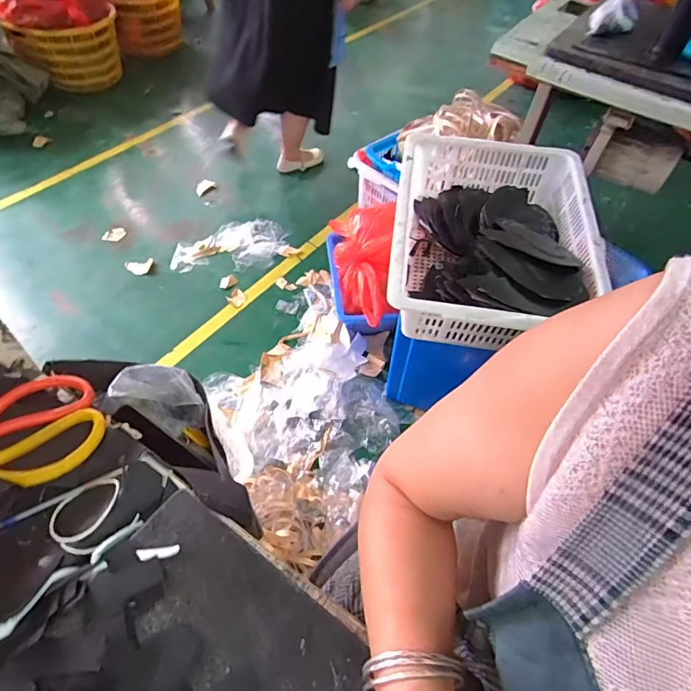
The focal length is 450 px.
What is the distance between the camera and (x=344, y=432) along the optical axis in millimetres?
1195

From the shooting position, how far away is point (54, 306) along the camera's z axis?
1369 millimetres

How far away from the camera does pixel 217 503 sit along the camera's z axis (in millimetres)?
409

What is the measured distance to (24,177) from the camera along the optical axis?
1.86m

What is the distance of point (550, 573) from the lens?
209mm

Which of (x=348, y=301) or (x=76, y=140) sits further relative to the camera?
(x=76, y=140)

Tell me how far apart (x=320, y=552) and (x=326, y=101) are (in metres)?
1.50

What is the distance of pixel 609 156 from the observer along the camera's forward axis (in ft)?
3.33

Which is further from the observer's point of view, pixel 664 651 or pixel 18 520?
pixel 18 520

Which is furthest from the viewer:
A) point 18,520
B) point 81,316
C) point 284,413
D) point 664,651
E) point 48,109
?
point 48,109

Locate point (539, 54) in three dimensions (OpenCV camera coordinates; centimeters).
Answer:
(41.0, -61.4, 95.6)

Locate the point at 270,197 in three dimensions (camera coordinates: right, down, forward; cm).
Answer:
(-28.5, -56.0, 171.5)

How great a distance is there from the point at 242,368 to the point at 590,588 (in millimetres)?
1205

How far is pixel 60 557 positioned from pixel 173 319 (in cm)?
109.6

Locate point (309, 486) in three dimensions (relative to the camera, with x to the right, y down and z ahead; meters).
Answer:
(-0.085, 0.334, 1.078)

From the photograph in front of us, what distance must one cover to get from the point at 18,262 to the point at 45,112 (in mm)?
880

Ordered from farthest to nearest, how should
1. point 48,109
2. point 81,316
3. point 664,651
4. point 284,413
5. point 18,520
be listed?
point 48,109 > point 81,316 > point 284,413 > point 18,520 > point 664,651

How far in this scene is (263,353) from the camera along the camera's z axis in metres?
1.33

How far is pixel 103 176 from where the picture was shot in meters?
1.77

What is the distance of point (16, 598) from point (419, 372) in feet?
3.41

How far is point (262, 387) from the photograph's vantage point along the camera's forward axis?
125.8 cm

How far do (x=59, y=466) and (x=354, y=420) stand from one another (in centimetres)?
86.5

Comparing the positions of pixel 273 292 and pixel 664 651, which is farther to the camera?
pixel 273 292
